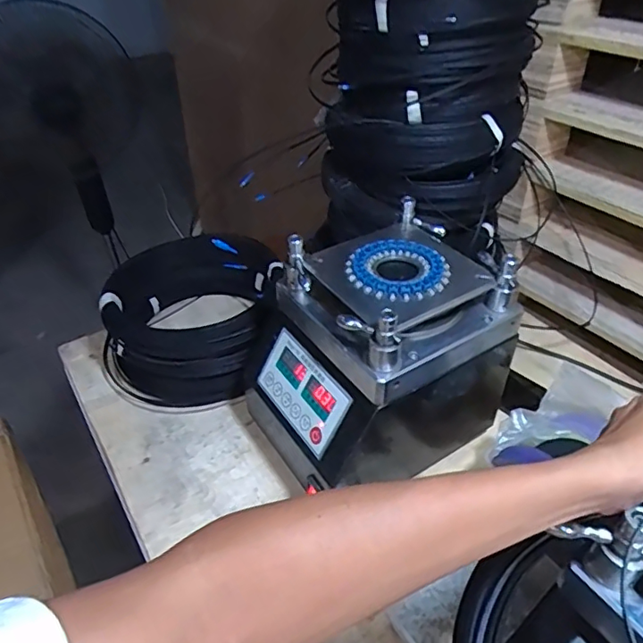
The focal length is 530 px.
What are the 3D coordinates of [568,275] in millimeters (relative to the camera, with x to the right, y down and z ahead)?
(531, -99, 1149)

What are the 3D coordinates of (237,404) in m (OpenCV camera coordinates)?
(-0.132, 0.130, 0.843)

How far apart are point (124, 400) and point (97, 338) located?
160mm

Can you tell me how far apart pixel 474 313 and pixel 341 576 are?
405mm

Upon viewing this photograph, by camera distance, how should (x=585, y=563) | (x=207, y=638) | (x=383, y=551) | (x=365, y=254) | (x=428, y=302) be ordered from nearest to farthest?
(x=207, y=638), (x=383, y=551), (x=585, y=563), (x=428, y=302), (x=365, y=254)

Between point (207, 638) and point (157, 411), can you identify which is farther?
point (157, 411)

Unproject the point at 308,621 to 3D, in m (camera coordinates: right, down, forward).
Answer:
(-0.007, 0.156, 0.279)

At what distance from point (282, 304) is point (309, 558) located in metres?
0.438

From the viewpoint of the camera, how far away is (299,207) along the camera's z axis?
1.630 meters

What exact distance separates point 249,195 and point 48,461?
3.287ft

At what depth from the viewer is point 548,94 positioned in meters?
0.937

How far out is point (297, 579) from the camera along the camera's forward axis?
0.911 ft

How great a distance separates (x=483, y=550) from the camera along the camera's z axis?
31.3 centimetres

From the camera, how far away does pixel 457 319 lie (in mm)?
612

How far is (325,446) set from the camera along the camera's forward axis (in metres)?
0.608

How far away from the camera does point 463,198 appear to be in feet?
2.856

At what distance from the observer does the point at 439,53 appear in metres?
0.765

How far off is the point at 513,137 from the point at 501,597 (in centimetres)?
72.6

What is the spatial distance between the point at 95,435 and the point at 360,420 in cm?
44.2

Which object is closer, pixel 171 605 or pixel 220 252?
pixel 171 605

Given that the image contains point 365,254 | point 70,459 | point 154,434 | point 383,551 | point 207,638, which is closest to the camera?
point 207,638

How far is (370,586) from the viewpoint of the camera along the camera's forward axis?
28.8 cm

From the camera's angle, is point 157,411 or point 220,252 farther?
point 220,252
